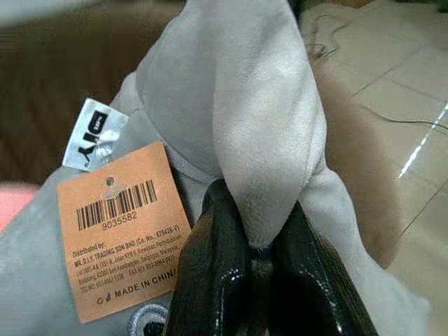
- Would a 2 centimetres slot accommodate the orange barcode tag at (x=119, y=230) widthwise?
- no
